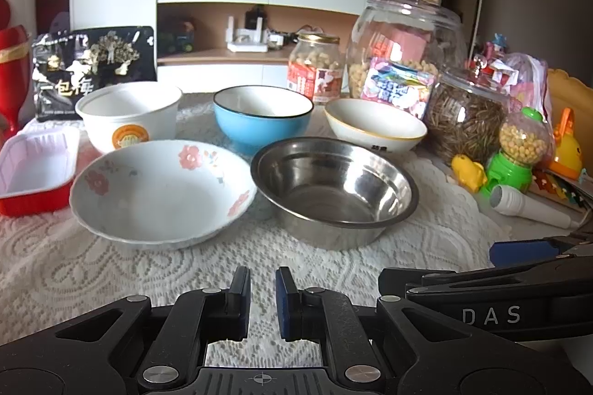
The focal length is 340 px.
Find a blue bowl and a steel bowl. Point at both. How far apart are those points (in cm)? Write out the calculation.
Blue bowl: at (256, 103), depth ≈ 52.6 cm
Steel bowl: at (335, 194), depth ≈ 41.1 cm
Gap in the image plane ≈ 17.2 cm
Depth gap = 52.6 − 41.1 = 11.5 cm
Straight-line distance = √(gap in the image plane² + depth gap²) = √(17.2² + 11.5²) = 20.7 cm
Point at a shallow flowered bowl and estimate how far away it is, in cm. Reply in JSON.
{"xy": [162, 194], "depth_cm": 37.8}
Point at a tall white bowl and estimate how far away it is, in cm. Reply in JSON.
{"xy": [144, 122], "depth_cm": 38.9}
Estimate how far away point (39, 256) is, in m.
0.27
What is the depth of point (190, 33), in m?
1.75
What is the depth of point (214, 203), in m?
0.37
